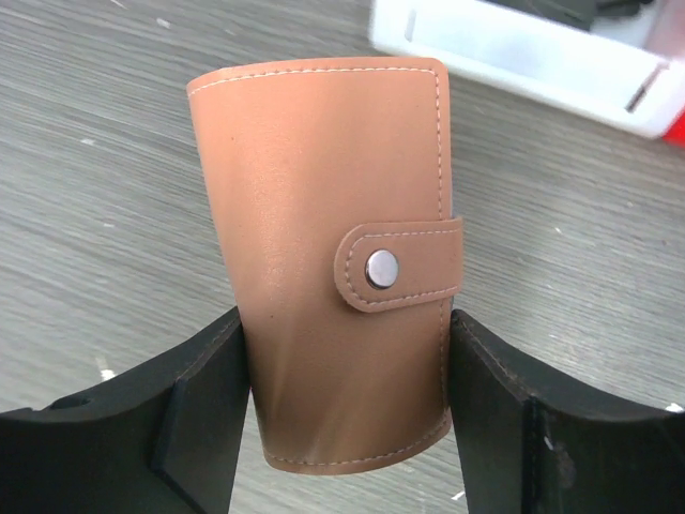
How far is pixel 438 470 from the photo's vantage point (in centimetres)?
22.2

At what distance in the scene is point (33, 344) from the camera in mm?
258

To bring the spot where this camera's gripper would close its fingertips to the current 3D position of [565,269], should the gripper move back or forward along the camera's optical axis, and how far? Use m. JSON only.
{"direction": "forward", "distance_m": 0.059}

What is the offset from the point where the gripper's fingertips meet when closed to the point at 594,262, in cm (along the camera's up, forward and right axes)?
(1.7, 5.6, 11.3)

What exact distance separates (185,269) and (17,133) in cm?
12.0

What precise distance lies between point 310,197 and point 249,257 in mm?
22

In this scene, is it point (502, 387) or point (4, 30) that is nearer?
point (502, 387)

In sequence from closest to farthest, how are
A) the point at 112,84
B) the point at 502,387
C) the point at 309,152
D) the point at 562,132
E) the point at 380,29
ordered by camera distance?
the point at 502,387, the point at 309,152, the point at 380,29, the point at 562,132, the point at 112,84

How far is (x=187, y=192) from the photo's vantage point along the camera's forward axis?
0.238 metres

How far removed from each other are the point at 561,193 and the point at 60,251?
10.09 inches

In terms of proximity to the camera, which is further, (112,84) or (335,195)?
(112,84)

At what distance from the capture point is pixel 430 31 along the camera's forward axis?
0.177 m

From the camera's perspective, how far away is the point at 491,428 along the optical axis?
0.312 feet

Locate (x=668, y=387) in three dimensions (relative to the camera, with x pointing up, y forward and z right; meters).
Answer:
(-0.059, 0.202, 0.148)

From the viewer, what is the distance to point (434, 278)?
11.8 centimetres

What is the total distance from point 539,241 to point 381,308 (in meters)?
0.128

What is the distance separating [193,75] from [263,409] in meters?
0.179

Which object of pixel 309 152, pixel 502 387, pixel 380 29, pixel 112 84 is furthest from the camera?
pixel 112 84

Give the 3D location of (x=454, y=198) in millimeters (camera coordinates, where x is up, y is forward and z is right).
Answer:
(27, 215, 52)

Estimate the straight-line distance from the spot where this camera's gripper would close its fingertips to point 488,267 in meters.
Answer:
0.094

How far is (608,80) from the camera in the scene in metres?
0.167

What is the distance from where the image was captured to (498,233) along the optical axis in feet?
0.696

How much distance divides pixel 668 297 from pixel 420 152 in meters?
0.158

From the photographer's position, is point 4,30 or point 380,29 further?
point 4,30

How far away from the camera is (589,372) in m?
0.208

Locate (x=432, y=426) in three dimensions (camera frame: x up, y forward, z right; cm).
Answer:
(-4.7, 12.7, 2.5)

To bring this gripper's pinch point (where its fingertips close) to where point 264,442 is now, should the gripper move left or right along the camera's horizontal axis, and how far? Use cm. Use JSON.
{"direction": "left", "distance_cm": 2.4}
